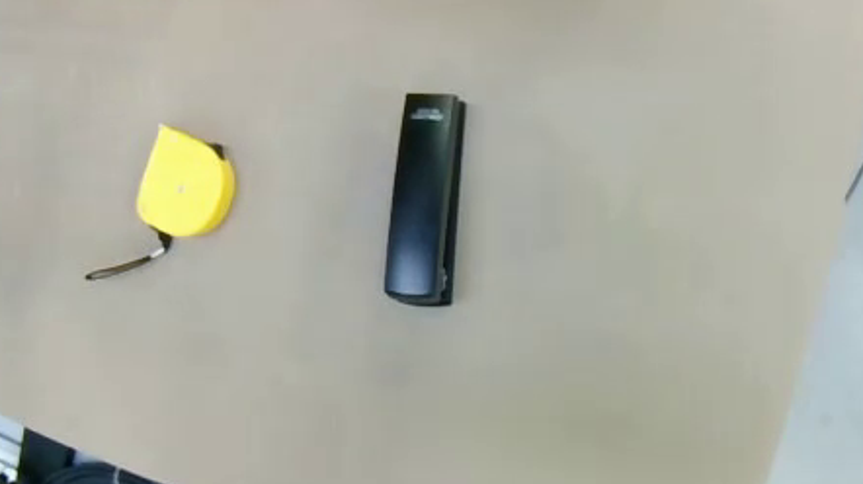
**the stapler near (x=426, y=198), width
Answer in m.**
~0.034 m.

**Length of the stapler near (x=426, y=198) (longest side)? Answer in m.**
~0.112 m.

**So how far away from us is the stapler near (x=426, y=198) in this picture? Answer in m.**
~0.362 m.

